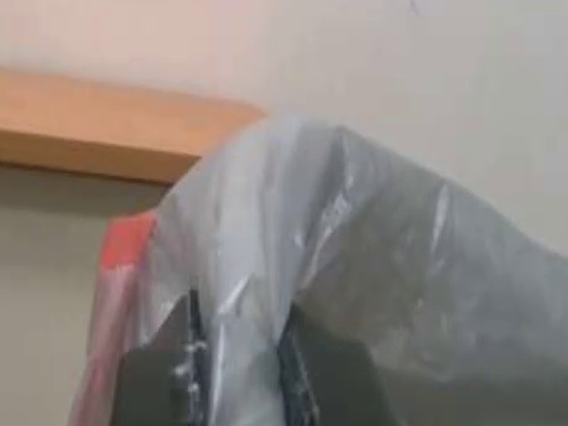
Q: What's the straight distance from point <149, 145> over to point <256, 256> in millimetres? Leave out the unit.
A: 200
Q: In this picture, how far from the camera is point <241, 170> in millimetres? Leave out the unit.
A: 156
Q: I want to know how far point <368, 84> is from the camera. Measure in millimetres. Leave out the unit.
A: 710
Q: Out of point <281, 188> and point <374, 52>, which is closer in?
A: point <281, 188>
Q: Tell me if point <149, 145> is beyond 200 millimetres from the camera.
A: Yes
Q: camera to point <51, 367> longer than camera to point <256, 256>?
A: Yes
